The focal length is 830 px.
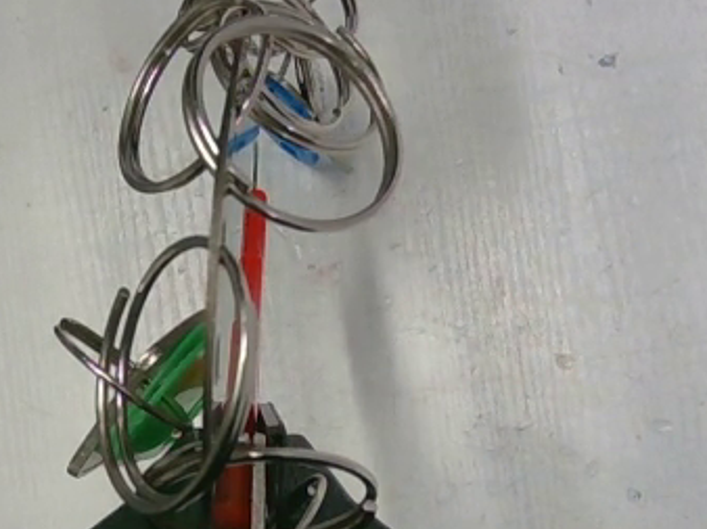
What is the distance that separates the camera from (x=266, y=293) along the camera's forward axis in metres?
0.26

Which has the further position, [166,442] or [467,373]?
[467,373]

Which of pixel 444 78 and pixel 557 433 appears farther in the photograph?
pixel 444 78

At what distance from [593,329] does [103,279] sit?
155 mm

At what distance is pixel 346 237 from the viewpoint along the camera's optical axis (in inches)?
10.44

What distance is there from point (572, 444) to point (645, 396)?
1.00 inches

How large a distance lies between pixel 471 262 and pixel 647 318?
0.05 m

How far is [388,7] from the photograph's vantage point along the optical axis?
280mm

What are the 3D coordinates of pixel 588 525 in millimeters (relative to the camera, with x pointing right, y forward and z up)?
(68, 242, -76)

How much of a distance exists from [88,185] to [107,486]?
10.1 centimetres

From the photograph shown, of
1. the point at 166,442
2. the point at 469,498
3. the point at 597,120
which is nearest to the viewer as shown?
the point at 166,442

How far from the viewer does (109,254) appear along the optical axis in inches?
10.62

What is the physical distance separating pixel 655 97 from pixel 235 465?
0.20 m

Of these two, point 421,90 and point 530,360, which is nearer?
point 530,360

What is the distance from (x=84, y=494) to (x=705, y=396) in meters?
0.19

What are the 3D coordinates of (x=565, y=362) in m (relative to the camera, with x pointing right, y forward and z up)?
(0.063, 0.253, -0.030)

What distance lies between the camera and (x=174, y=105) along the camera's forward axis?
0.28 meters

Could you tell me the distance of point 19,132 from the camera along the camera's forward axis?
0.28 m

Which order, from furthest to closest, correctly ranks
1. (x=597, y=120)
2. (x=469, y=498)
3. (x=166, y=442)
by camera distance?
(x=597, y=120)
(x=469, y=498)
(x=166, y=442)

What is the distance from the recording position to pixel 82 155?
0.28m

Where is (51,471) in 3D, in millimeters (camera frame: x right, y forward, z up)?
(-99, 256, -68)

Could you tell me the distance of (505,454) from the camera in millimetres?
248

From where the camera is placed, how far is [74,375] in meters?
0.26
